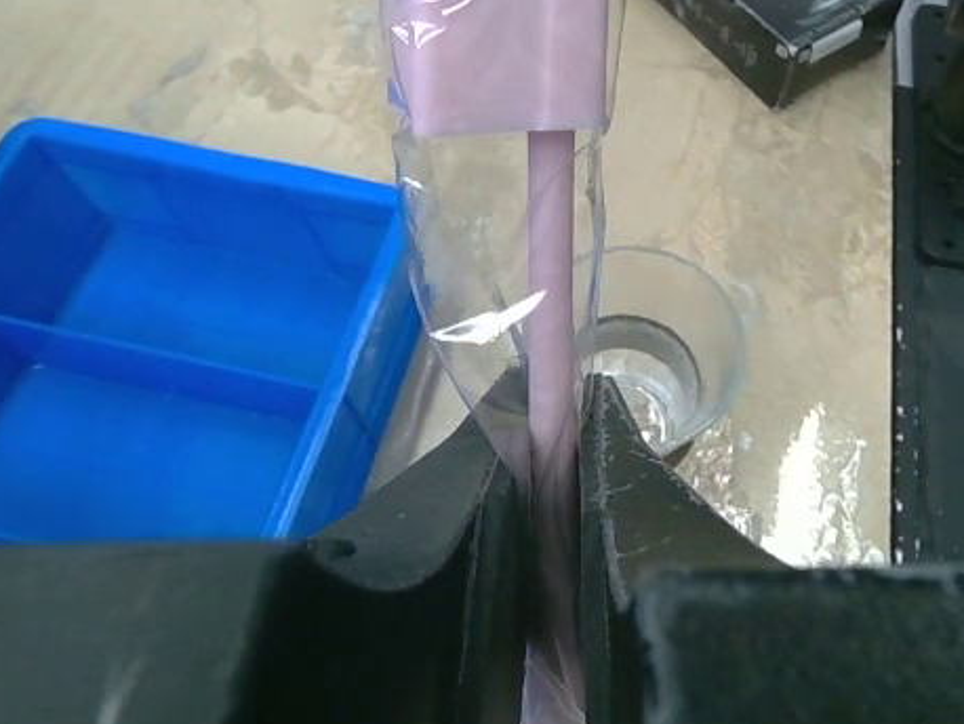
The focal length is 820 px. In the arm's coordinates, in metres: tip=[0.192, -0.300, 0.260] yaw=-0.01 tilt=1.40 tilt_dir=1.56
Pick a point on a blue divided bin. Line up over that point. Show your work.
Blue divided bin: pixel (169, 329)
Where the gripper would land: (561, 392)
Error right in the picture ≈ -0.214 m
Error up in the picture ≈ 0.133 m
Picture right, in the arm's axes = (cos(yaw), sin(yaw)) = (cos(-0.01), sin(-0.01)) = (1.000, -0.010)
Picture up, in the arm's axes = (-sin(yaw), cos(yaw)) = (0.010, 1.000)
Move = error right × picture right + error up × picture up = -0.214 × (1.000, -0.010) + 0.133 × (0.010, 1.000) = (-0.213, 0.135) m
Goal = tip + move = (0.192, -0.300) + (-0.213, 0.135) = (-0.021, -0.165) m
Length of the move = √((-0.213)² + 0.135²) = 0.252 m
Lined up before the move (within 0.02 m)? 0.252 ≥ 0.02, so no
